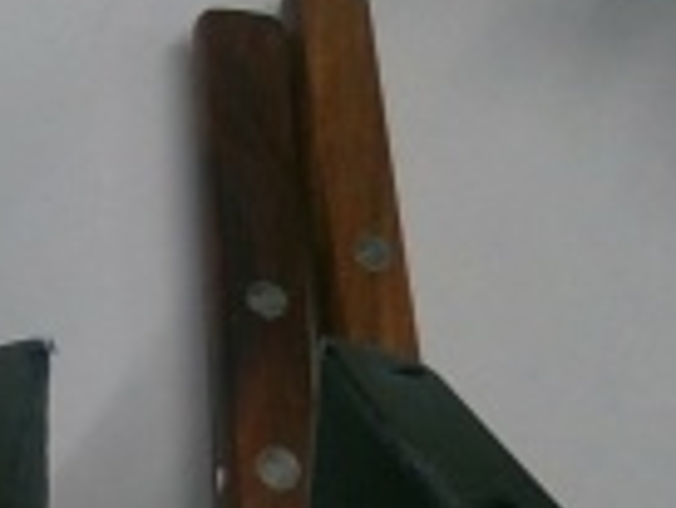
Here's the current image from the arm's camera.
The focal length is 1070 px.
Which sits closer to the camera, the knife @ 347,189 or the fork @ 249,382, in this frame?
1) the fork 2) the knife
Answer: 1)
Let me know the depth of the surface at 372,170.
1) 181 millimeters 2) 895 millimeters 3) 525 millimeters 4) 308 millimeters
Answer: 1)
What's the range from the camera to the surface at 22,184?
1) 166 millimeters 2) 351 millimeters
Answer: 1)
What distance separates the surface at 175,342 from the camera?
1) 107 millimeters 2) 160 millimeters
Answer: 2)
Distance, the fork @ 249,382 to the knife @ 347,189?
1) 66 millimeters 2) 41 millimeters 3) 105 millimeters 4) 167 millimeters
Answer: 2)
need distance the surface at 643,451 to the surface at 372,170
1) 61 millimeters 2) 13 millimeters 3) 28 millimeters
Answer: 1)
